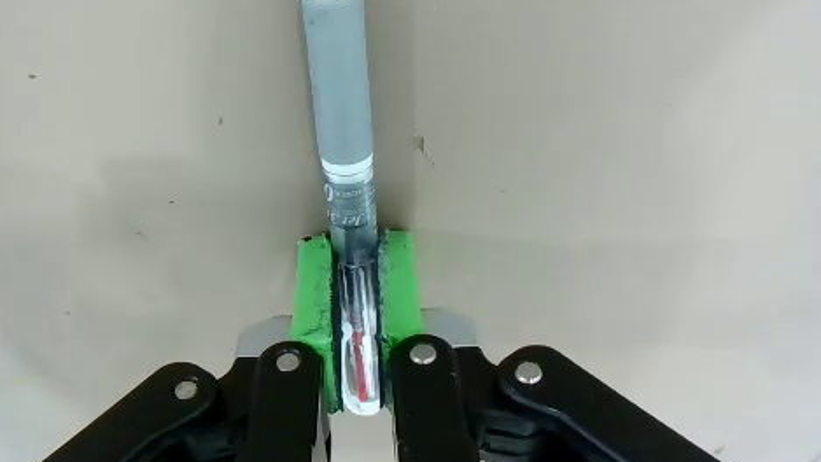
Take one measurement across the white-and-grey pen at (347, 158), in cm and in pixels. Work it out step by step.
Real size ≈ 1.0 cm
Endpoints: (320, 161), (371, 157)
Size in pixels = √((371 − 320)² + (161 − 157)²) = 51 px
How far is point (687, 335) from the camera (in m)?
0.17
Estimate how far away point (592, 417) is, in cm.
8.6
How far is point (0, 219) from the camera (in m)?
0.16
